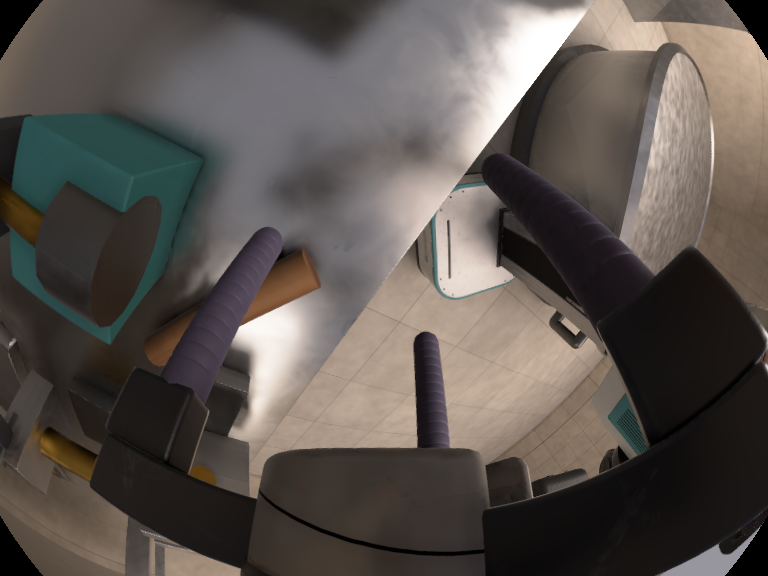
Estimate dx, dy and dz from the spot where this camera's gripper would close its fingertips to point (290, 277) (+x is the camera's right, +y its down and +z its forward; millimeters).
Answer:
(-83, 9, 71)

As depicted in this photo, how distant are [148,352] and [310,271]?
205 mm

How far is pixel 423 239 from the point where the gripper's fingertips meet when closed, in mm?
942

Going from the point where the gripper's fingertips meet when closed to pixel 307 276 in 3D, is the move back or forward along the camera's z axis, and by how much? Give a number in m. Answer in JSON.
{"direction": "forward", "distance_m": 0.073}

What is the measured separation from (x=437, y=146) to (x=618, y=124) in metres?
1.003

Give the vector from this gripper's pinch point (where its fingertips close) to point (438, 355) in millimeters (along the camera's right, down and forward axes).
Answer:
(27, 59, 19)

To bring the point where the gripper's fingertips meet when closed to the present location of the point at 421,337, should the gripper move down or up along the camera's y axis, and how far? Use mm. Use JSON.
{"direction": "down", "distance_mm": 49}

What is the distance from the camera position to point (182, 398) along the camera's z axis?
54 millimetres

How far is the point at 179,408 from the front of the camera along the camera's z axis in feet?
0.169

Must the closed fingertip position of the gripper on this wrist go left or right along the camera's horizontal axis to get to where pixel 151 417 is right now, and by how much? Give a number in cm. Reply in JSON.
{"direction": "left", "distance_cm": 6.8}

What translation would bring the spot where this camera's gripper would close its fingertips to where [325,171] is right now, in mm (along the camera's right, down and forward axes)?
(-55, -81, 69)

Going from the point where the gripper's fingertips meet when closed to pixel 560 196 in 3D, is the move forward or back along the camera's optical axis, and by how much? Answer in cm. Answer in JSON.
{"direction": "back", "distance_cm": 8.3}

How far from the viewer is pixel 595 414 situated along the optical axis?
274.4 centimetres

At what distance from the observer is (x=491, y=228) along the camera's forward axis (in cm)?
99.8

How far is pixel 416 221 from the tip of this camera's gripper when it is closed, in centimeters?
12.8

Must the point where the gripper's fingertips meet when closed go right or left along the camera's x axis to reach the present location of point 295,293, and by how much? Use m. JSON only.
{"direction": "left", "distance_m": 0.081}

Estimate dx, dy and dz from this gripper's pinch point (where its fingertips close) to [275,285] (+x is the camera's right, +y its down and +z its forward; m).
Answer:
(-0.096, 0.015, 0.070)

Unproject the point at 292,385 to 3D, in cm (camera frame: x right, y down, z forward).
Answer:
(-11.9, 12.7, 32.0)

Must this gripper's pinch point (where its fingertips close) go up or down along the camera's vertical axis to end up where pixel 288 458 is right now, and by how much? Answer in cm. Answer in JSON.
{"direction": "down", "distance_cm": 4.8}
